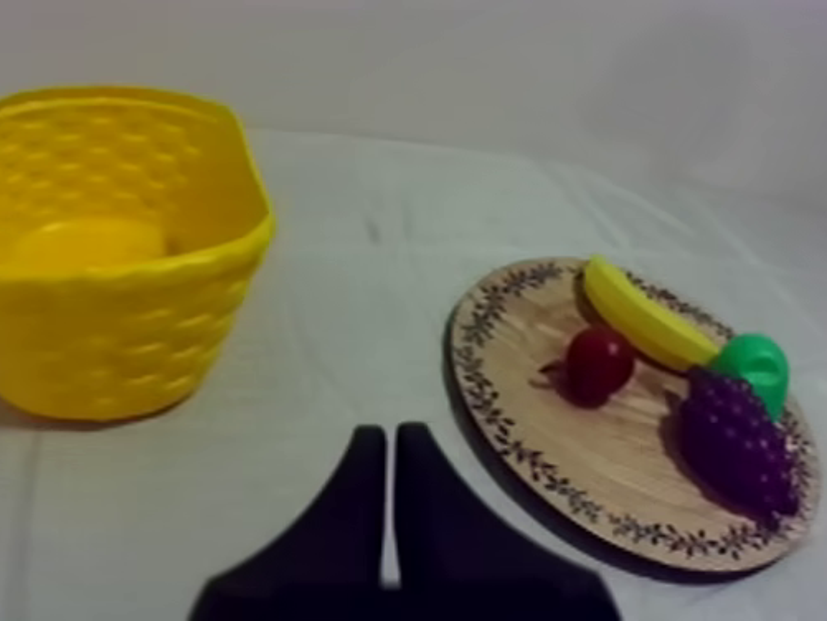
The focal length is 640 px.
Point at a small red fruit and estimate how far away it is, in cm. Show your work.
Position in the image: (600, 365)
Edges: (569, 391), (623, 337)
Apparent size = sqrt((623 - 569)^2 + (391 - 337)^2) = 76 px
Physical size: about 5.3 cm
Distance = focal length * physical size / apparent size = 640 * 5.3 / 76 = 44.6 cm
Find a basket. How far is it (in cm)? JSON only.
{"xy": [94, 223], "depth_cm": 46.2}
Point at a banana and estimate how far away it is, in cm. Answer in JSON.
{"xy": [657, 331], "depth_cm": 47.4}
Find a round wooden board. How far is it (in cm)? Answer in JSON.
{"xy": [591, 458], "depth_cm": 39.1}
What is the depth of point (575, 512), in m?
0.341
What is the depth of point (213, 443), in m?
0.342
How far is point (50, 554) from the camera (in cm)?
26.2
